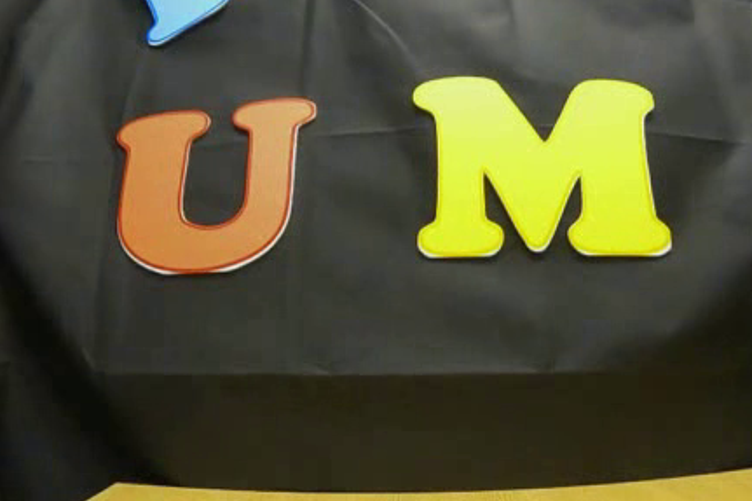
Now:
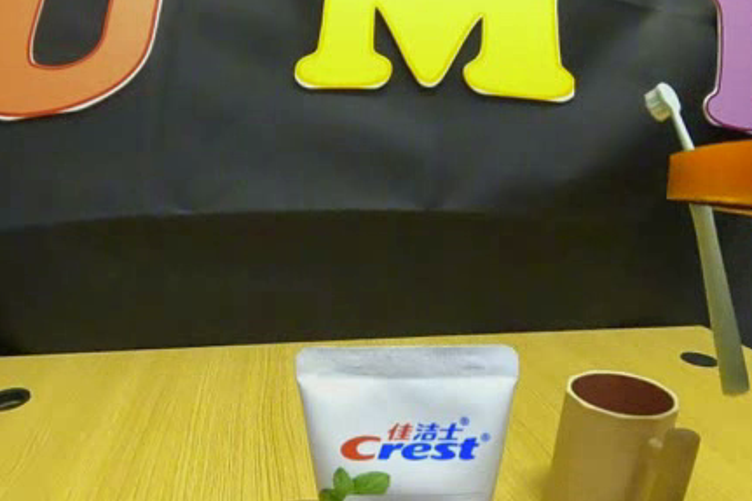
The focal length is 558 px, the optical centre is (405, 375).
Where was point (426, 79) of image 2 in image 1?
[535, 244]
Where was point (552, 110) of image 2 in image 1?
[651, 265]
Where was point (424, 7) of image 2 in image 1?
[527, 170]
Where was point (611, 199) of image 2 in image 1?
[712, 350]
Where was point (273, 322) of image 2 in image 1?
[403, 475]
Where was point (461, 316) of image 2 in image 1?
[578, 464]
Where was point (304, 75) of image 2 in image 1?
[426, 245]
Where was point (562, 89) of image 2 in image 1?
[660, 243]
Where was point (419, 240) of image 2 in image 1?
[537, 395]
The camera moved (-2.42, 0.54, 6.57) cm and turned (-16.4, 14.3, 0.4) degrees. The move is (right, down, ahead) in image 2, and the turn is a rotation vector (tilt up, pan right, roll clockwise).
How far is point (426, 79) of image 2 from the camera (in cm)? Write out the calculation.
Same point in image 1: (535, 244)
Lens distortion: too large to triangulate
Estimated depth: about 57.4 cm
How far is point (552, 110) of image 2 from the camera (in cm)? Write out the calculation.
Same point in image 1: (651, 265)
Lens distortion: too large to triangulate
Estimated depth: about 62.1 cm
